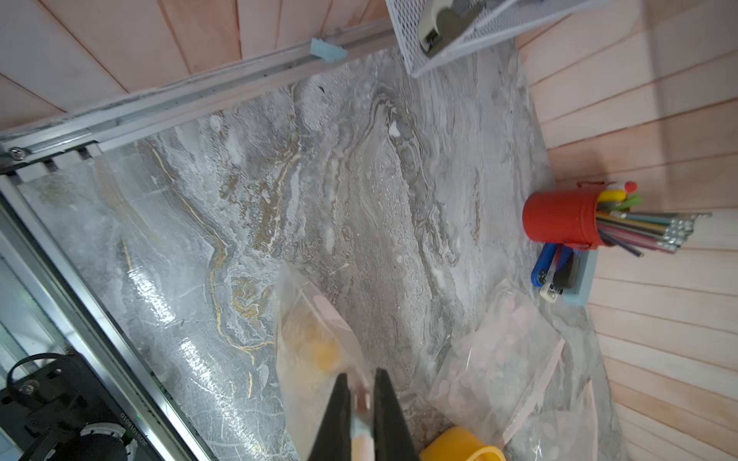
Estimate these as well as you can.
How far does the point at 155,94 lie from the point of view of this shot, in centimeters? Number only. 29.1
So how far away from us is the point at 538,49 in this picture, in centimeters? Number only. 43.7
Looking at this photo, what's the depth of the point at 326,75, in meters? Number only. 0.338
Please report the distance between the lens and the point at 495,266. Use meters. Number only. 0.461
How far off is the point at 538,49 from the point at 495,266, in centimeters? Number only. 35.2
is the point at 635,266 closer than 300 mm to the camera No
